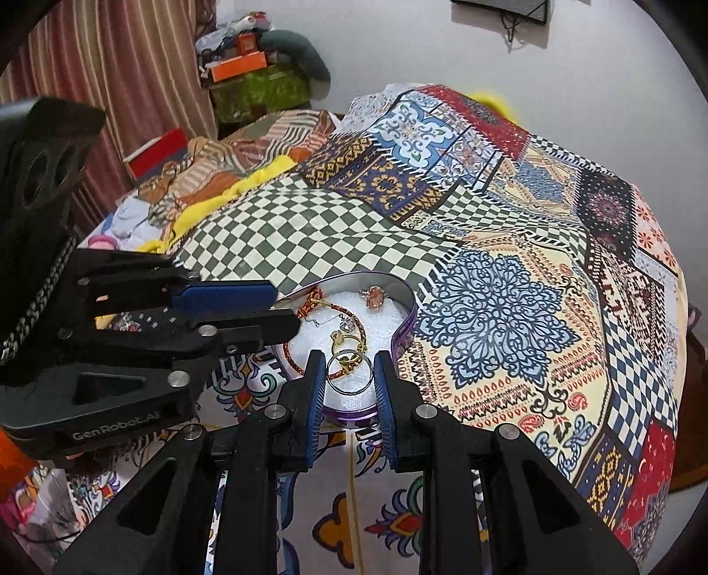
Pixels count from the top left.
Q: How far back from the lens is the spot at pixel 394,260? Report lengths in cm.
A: 22.9cm
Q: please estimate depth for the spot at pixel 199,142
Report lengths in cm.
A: 75.2cm
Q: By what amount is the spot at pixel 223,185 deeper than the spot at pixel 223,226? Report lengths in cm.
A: 35.3cm
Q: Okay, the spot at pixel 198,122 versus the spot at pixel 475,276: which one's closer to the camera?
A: The spot at pixel 475,276
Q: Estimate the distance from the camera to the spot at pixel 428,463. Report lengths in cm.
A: 6.1cm
